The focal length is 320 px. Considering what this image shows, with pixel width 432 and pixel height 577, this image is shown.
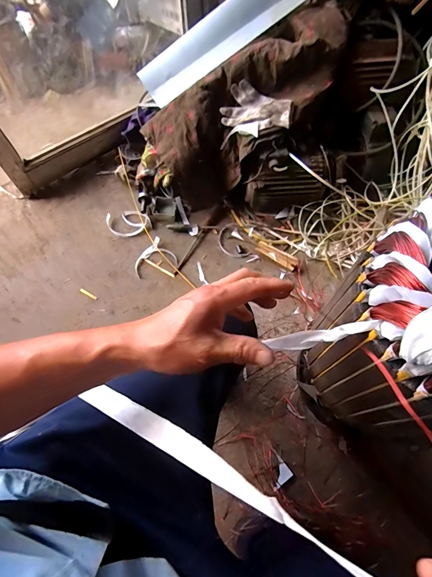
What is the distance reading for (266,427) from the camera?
2.596ft

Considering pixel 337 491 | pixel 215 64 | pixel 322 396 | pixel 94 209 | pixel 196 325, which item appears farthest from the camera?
pixel 94 209

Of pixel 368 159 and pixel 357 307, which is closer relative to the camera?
pixel 357 307

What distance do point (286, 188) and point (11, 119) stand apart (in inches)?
46.36

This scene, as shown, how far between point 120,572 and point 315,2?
53.96 inches

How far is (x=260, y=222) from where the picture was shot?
1046 mm

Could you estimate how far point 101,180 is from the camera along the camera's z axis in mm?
1129

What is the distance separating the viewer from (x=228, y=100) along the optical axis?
2.966 ft

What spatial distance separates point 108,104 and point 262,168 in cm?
75.4

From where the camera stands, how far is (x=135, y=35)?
142.4cm

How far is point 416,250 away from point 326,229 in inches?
29.66

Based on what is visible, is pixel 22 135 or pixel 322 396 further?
pixel 22 135

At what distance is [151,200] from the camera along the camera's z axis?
1065mm

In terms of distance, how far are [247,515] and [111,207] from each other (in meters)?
0.94

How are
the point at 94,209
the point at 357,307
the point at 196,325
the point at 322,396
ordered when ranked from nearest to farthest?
the point at 196,325 < the point at 357,307 < the point at 322,396 < the point at 94,209

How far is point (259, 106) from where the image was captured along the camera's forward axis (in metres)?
0.89

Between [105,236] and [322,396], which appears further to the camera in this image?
[105,236]

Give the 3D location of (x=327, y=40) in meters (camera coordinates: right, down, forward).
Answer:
(0.289, -0.643, 0.841)

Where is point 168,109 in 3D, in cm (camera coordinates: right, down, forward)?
(-13.1, -49.3, 89.3)

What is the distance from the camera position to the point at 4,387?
27.7 centimetres

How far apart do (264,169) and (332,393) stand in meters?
0.68

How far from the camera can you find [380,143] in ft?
3.17

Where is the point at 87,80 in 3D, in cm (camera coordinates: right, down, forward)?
(-51.8, -83.8, 130.8)
